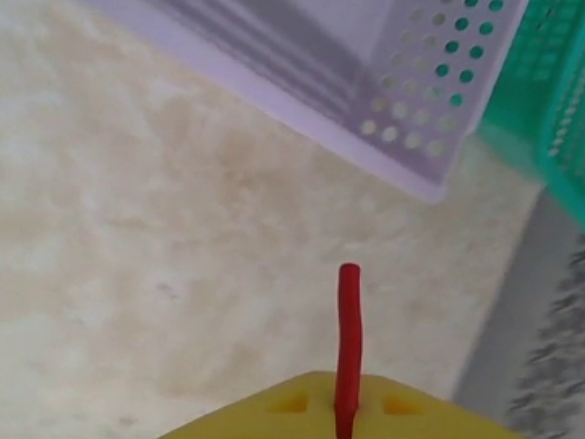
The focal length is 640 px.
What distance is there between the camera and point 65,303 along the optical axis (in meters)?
0.289

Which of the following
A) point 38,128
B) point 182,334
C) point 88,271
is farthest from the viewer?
point 182,334

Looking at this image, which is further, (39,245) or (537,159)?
(537,159)

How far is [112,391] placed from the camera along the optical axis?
1.071 feet

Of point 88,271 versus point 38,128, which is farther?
point 88,271

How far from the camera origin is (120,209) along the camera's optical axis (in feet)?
0.961

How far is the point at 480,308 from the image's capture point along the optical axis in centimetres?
65.2

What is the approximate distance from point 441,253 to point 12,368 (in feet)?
1.192

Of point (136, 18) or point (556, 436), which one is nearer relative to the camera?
point (136, 18)

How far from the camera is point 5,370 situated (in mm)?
279

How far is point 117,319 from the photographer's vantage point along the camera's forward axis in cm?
31.3

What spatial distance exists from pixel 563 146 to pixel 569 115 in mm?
31

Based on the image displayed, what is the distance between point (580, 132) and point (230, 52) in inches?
15.74

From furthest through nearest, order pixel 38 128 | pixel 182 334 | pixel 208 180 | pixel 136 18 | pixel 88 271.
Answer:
pixel 182 334 → pixel 208 180 → pixel 88 271 → pixel 38 128 → pixel 136 18

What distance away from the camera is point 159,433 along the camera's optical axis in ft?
1.187

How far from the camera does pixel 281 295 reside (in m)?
0.400

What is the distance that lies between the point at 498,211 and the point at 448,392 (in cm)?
19.6

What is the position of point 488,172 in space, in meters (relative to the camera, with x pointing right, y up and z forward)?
(0.177, 0.042, 0.562)

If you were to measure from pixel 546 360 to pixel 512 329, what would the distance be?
0.050 meters

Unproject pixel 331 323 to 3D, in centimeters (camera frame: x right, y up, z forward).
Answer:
(2.8, -7.2, 45.3)

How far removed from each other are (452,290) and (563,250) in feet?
0.696

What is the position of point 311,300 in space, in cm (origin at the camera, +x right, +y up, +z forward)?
(1.3, -5.3, 42.6)

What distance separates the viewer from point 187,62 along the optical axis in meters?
0.190
